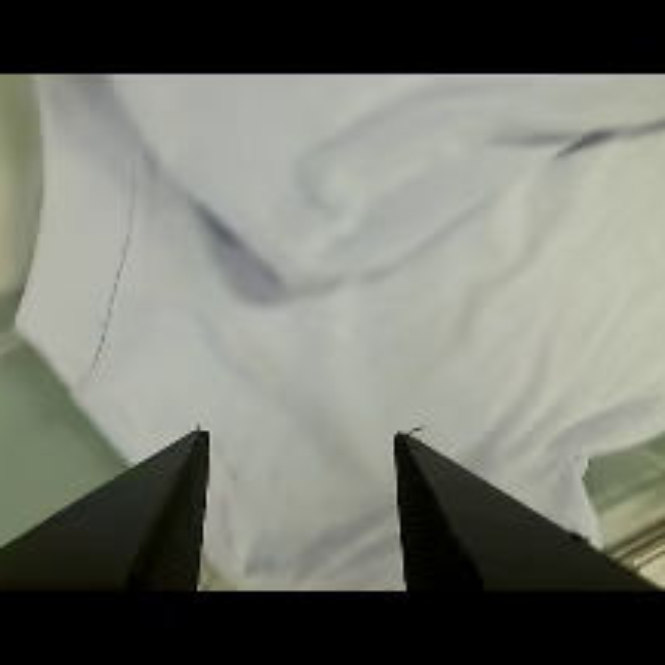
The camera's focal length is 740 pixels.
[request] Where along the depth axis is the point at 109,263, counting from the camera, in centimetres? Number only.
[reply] 22.6
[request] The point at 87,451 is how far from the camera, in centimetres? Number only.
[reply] 25.5
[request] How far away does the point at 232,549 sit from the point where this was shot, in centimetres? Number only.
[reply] 31.9
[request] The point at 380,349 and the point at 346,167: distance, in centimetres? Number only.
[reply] 8.4
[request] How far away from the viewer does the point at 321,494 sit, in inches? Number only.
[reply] 13.1
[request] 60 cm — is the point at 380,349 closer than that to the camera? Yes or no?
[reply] yes
